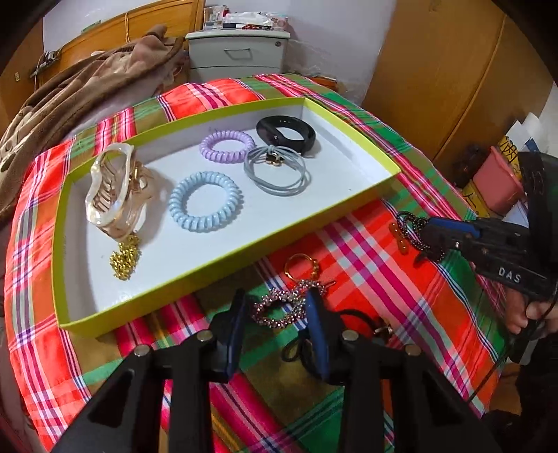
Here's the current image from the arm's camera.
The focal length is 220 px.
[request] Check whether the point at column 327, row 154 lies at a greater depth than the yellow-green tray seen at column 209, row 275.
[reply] yep
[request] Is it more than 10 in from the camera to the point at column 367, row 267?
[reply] nope
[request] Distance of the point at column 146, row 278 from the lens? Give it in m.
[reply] approx. 0.120 m
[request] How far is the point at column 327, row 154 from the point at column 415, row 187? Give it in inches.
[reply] approx. 4.6 in
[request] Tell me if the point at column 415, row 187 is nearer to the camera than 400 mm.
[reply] yep
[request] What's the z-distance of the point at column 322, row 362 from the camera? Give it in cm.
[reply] approx. 7.0 cm
